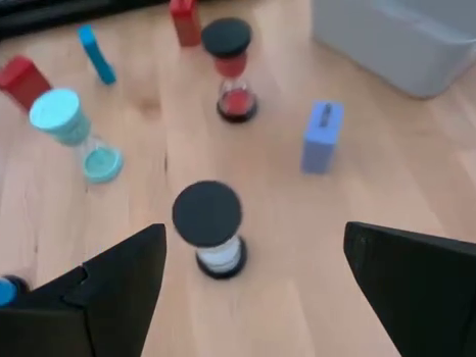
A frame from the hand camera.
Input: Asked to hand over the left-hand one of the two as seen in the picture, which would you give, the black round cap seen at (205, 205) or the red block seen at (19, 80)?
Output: The red block
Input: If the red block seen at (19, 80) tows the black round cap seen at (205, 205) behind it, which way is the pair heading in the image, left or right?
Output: Left
